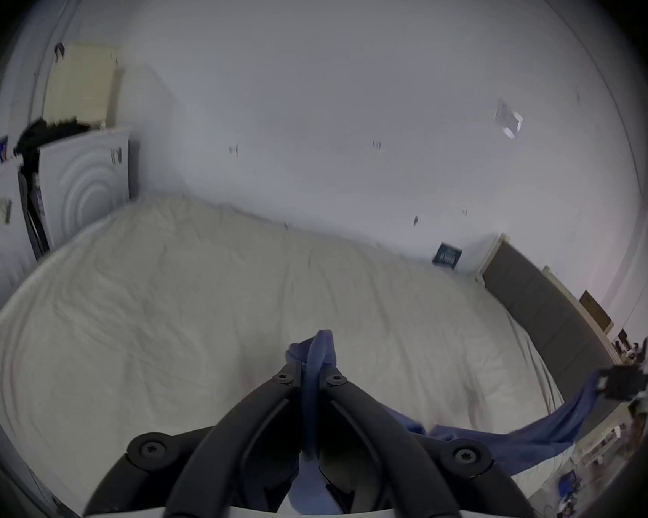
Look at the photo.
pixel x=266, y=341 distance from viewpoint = 41.6 cm
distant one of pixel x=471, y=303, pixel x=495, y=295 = pixel x=495, y=295
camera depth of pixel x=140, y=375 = 24.6 cm
